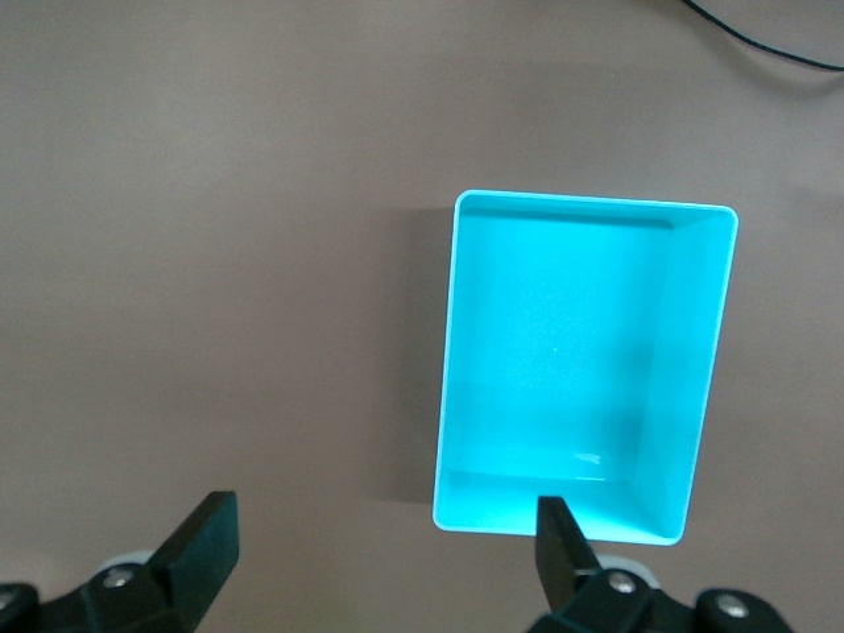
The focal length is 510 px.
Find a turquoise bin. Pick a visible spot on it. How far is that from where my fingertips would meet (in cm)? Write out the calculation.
Where the fingertips would meet: pixel (391, 504), depth ≈ 16.4 cm
Turquoise bin: pixel (685, 369), depth ≈ 49.6 cm
Forward = object depth - fingertip depth = 49.6 - 16.4 = 33.2 cm
Right of the fingertips ≈ 26.5 cm
Down from the fingertips ≈ -1.0 cm
Distance = sqrt(forward^2 + right^2 + down^2) = sqrt(33.2^2 + 26.5^2 + (-1.0)^2) = 42.5 cm
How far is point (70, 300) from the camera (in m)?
0.560
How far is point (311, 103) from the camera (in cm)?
51.6
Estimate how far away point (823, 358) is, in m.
0.550
